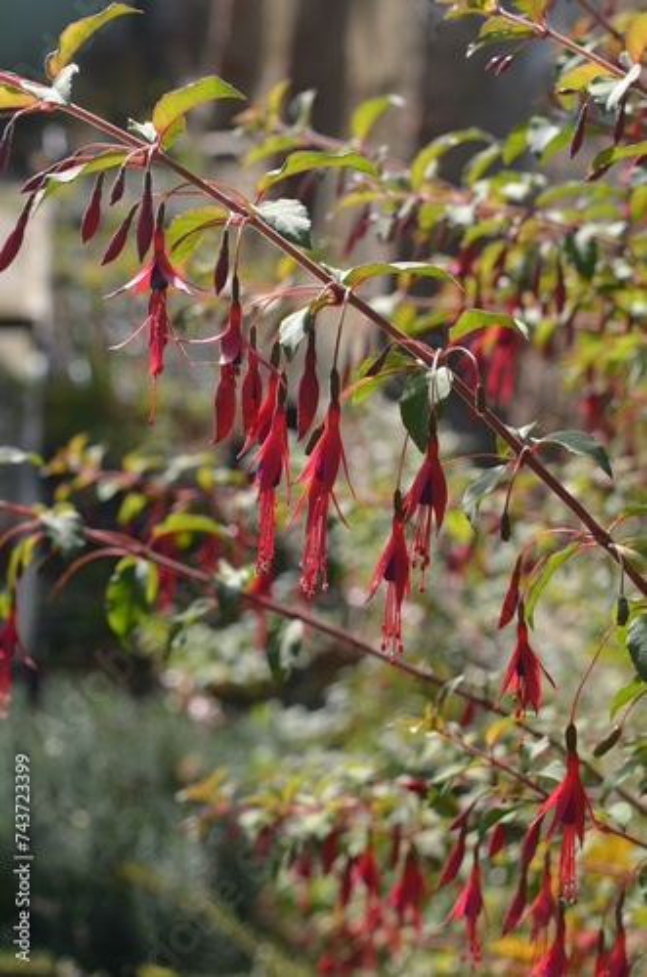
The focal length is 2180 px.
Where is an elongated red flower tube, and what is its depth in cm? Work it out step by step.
Position in the image: (321, 493)
Opposite edges: (307, 594), (335, 370)
Apparent span = √((335 − 307)² + (594 − 370)²) = 226 px
Real span ≈ 5.4 cm
Distance = focal length × real span / apparent span = 2180 × 5.4 / 226 = 52.1 cm
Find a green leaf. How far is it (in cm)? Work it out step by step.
Position in the image: (315, 165)
Opposite edges: (258, 180), (366, 159)
Apparent span = √((366 − 258)² + (180 − 159)²) = 110 px
Real span ≈ 2.7 cm
Distance = focal length × real span / apparent span = 2180 × 2.7 / 110 = 53.5 cm
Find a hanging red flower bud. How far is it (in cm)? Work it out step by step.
Position in the image: (307, 389)
Opposite edges: (300, 438), (311, 327)
Apparent span = √((311 − 300)² + (438 − 327)²) = 112 px
Real span ≈ 2.7 cm
Distance = focal length × real span / apparent span = 2180 × 2.7 / 112 = 52.6 cm
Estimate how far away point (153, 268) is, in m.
0.513
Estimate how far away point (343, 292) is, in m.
0.529
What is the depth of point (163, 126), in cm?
55.0
